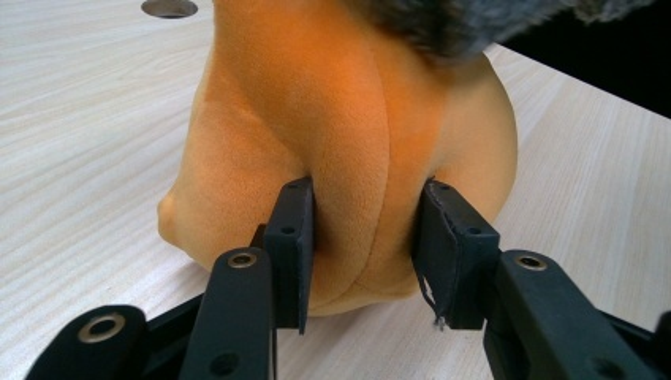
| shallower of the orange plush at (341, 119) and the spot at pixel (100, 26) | The orange plush at (341, 119) |
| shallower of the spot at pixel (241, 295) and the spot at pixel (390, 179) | The spot at pixel (241, 295) |
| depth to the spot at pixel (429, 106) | 0.099 metres |
